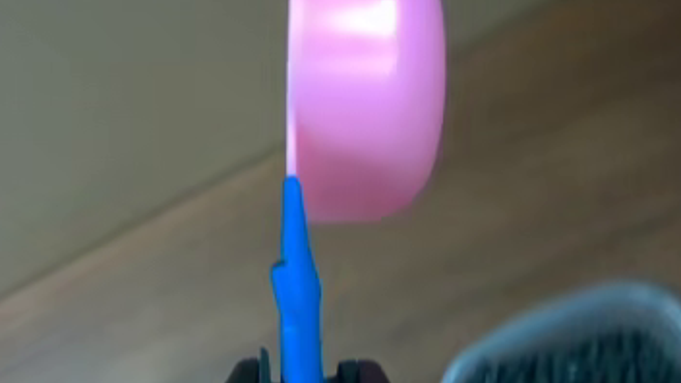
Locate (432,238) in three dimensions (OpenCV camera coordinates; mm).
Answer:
(77, 39, 535)

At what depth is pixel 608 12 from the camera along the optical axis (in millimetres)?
584

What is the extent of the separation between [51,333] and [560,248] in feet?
1.625

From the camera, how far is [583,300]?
39.4 centimetres

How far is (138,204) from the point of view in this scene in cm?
64.9

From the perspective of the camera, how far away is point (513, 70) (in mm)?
590

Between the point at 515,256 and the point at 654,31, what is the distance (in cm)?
24.2

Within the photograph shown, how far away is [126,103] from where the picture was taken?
21.55 inches

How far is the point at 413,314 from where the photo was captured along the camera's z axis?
0.509 meters

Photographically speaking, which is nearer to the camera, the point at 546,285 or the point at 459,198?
the point at 546,285

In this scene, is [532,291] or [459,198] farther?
[459,198]

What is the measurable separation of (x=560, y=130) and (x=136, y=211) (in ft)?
1.394

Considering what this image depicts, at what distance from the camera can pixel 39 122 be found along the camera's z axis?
0.532m

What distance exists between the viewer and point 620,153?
0.513 meters

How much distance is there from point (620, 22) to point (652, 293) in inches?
11.68

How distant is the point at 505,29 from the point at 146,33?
1.125 feet

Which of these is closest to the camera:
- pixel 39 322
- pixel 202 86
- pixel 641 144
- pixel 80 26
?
pixel 80 26

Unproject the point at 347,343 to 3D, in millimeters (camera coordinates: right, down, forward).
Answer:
(5, 122, 515)

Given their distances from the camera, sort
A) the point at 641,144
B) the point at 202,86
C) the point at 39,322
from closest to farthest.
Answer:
the point at 641,144 → the point at 202,86 → the point at 39,322

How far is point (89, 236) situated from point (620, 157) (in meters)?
0.519

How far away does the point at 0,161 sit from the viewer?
0.550 metres

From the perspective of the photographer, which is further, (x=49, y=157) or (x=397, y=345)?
(x=49, y=157)

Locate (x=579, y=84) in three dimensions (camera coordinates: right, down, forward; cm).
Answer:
(21.0, -9.5, 55.7)
